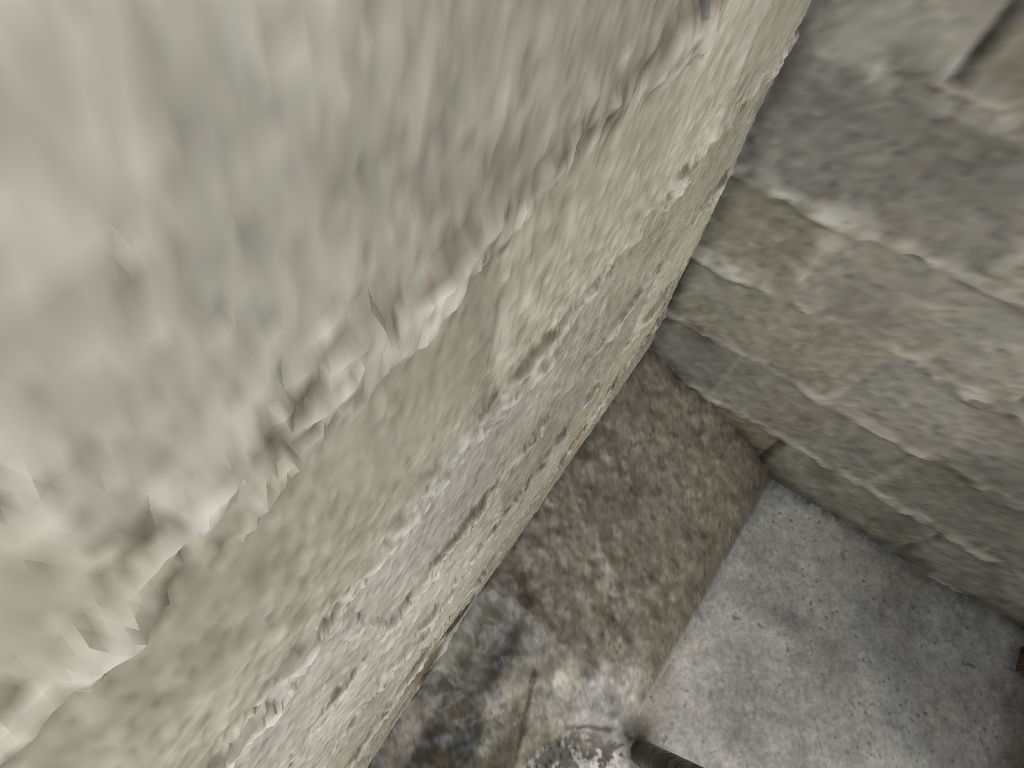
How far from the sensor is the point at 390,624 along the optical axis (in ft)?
1.816

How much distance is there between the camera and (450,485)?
470 mm

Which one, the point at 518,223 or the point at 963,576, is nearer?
the point at 518,223

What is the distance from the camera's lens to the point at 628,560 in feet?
4.178

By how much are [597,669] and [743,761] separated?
1.290ft

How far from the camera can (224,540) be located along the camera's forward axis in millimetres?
218

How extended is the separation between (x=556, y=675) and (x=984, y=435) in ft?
3.179

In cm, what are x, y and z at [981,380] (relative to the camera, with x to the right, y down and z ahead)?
(80.6, -0.6, 93.2)

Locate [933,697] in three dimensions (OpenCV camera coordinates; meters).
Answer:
(0.997, 0.742, 1.284)

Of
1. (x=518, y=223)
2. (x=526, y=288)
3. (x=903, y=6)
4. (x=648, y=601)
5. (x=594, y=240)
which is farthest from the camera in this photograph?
(x=648, y=601)

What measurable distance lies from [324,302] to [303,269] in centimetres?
2.0

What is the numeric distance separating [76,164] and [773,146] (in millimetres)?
950

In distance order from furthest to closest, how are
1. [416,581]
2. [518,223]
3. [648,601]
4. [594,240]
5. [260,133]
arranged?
[648,601] > [416,581] > [594,240] > [518,223] > [260,133]

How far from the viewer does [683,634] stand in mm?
1331

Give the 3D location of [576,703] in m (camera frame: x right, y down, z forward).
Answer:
(0.143, 0.710, 1.206)

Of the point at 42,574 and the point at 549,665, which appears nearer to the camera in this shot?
the point at 42,574

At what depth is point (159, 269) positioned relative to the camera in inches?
5.18

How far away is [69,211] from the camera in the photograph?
10.7 centimetres

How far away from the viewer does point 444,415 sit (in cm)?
36.4

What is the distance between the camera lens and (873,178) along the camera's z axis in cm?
79.6

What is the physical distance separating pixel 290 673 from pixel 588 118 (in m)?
0.392

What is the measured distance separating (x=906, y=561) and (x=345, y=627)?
156.4 cm

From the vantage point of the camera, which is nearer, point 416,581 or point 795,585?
point 416,581
